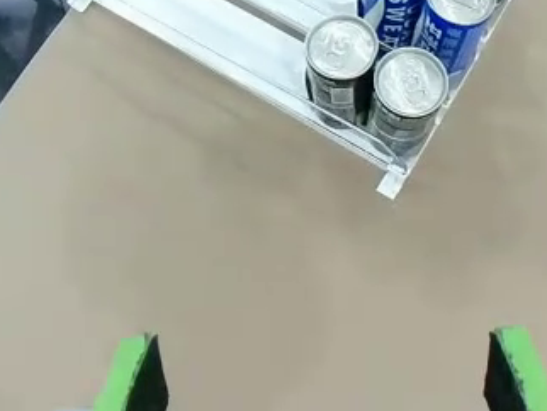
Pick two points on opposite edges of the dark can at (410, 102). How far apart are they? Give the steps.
Actual size ~ 4.7 cm
Edges: (373, 86), (435, 114)
Size in pixels = sqrt((435 - 373)**2 + (114 - 86)**2) = 68 px
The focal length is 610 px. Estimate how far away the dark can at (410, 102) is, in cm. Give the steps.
Depth = focal length * actual size / size in pixels = 610 * 4.7 / 68 = 42.2 cm
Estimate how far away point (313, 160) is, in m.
0.533
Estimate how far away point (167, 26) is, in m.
0.565
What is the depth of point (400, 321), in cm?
49.3
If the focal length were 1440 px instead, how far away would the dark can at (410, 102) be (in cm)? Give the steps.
Depth = focal length * actual size / size in pixels = 1440 * 4.7 / 68 = 99.5 cm
